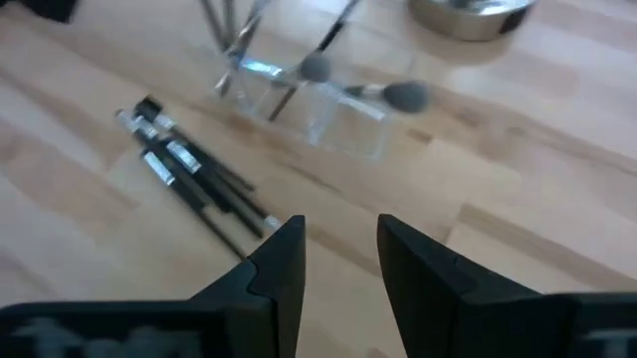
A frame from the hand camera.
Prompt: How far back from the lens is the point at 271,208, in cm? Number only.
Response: 26.6

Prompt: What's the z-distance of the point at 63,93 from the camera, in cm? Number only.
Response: 33.0

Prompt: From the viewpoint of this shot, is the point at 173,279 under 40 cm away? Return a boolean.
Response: True

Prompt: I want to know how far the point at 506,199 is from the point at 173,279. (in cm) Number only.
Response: 26.8

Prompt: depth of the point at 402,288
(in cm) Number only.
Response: 8.5

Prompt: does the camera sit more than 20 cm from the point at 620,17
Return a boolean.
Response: True

